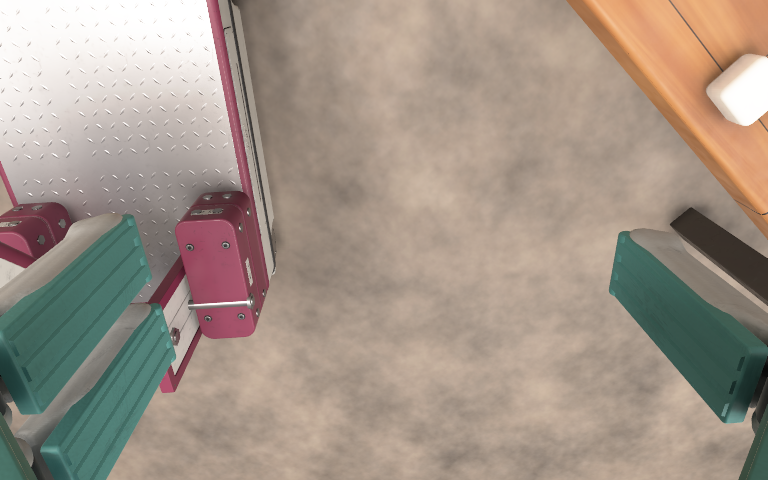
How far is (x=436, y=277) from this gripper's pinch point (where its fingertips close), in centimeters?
140.1

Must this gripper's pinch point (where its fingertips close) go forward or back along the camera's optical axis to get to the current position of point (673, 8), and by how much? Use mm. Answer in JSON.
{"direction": "forward", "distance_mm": 349}

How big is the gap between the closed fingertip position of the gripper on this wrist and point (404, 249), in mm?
1342

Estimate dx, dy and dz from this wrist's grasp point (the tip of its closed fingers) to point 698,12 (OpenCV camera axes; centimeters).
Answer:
(30.4, -22.9, 35.1)

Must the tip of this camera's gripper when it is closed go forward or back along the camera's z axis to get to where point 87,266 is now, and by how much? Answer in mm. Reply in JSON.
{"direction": "back", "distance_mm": 30}

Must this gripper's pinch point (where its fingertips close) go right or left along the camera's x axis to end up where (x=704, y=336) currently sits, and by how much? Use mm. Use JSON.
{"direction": "right", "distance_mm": 62}

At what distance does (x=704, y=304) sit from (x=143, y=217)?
121.1 centimetres

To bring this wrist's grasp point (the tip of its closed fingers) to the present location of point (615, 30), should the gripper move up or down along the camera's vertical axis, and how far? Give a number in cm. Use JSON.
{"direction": "up", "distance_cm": 21.4}

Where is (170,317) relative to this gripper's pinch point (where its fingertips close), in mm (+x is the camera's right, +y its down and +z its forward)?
(-416, 142, 842)

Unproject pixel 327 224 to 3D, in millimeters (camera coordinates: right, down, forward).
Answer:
(-161, -44, 1428)

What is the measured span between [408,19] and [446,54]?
0.124 m

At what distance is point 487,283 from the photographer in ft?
5.041

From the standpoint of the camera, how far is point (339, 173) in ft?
4.465

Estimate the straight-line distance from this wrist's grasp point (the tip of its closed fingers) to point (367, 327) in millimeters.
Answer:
1489

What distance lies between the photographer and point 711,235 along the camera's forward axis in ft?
4.348

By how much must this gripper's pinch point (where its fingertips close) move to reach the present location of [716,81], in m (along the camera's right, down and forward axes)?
(0.334, -0.169, 0.371)

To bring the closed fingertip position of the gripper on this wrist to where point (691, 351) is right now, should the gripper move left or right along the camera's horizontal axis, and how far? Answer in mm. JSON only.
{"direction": "right", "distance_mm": 62}

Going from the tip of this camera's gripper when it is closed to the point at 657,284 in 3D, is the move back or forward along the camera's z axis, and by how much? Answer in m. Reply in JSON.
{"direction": "back", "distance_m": 0.021}

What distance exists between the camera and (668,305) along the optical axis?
0.358 feet

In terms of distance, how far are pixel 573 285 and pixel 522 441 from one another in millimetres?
680
